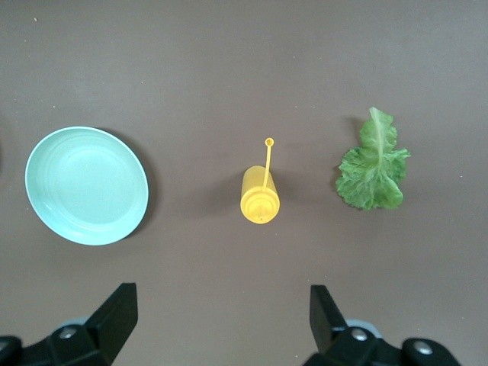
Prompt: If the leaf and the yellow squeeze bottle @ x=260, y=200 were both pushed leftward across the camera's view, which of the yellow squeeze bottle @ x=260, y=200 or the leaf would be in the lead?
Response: the yellow squeeze bottle

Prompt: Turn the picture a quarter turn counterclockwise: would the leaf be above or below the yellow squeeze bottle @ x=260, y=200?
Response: above

